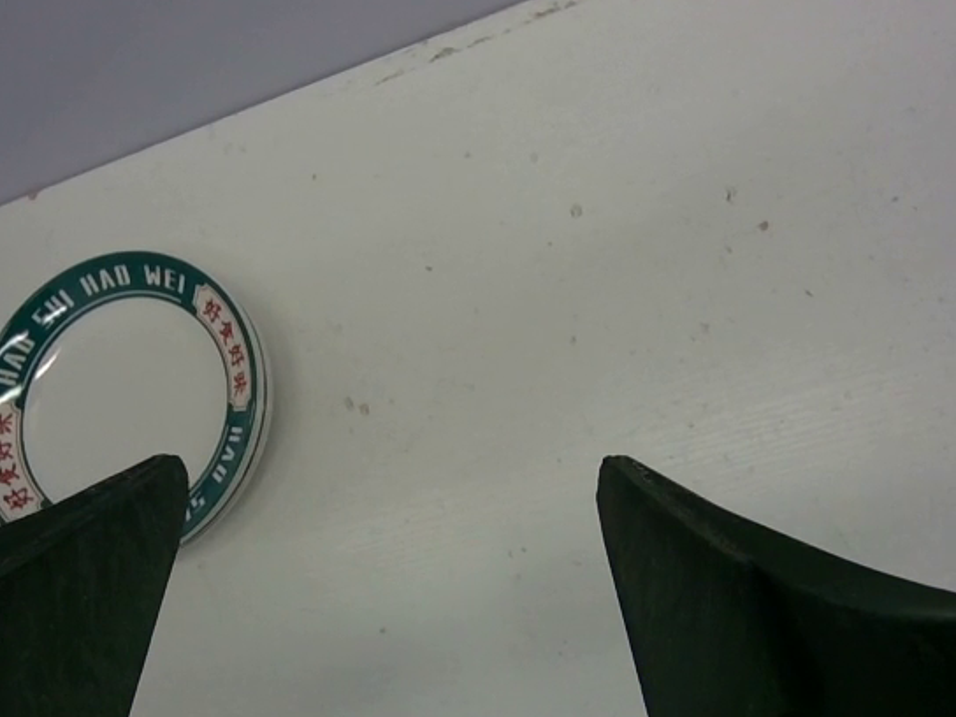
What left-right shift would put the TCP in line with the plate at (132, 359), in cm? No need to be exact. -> That's 18 centimeters to the left.
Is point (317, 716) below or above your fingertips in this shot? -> Point (317, 716) appears below the fingertips in the shot.
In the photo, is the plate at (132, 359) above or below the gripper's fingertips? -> The plate at (132, 359) appears above the gripper's fingertips in the photo.
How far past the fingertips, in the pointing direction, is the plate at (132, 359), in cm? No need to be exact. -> About 22 centimeters along the axis.
